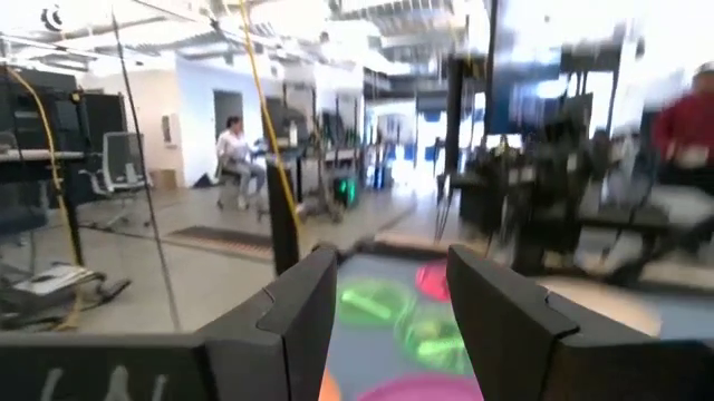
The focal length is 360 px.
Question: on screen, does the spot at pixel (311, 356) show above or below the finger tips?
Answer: The spot at pixel (311, 356) appears below the finger tips in the camera image.

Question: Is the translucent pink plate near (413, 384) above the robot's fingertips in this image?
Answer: No.

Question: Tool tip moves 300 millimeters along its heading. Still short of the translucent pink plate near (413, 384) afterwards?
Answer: no

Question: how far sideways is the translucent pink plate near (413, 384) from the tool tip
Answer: For the translucent pink plate near (413, 384): 4 centimeters right.

